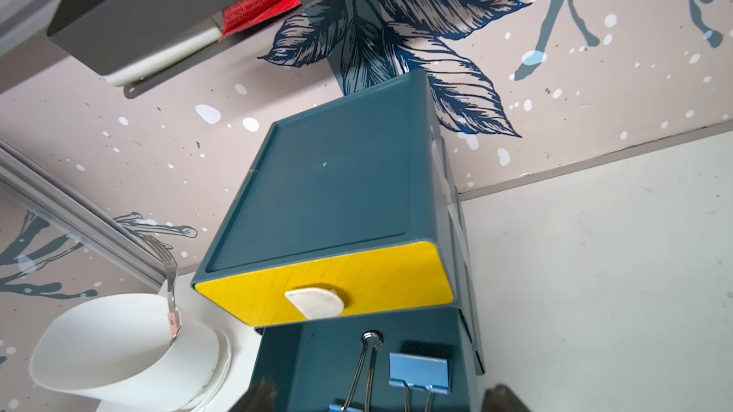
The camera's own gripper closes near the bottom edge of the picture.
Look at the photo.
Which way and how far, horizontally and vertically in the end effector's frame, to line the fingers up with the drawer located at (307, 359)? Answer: 2.9 inches to the left / 6.8 inches down
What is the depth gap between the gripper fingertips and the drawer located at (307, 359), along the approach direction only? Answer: 6.5 inches
